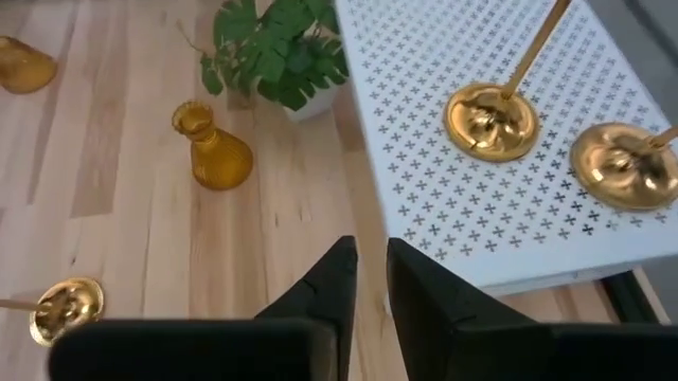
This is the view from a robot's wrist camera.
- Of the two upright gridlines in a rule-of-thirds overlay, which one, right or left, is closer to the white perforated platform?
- Right
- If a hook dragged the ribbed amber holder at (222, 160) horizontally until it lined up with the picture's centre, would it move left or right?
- Right
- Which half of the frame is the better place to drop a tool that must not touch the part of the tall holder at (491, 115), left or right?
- Left
